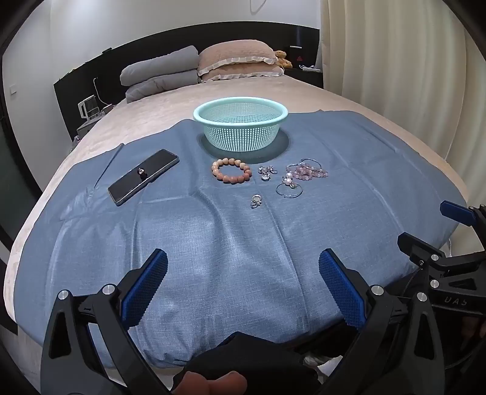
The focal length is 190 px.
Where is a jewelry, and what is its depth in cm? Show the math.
Location: (221, 162)
Edges: (211, 170), (251, 172)
Size in pixels = sqrt((251 - 211)**2 + (172 - 170)**2) = 40 px
Real size ~ 7.0 cm
Depth = focal length * real size / size in pixels = 190 * 7.0 / 40 = 33.2 cm
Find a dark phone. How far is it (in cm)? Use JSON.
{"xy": [135, 180], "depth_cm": 32.7}
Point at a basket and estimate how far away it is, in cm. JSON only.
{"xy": [237, 124], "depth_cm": 30.4}
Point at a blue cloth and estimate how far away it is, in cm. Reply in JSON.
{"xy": [243, 270], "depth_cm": 20.4}
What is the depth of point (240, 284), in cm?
19.5
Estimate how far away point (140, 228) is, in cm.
24.5
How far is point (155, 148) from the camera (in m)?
0.420
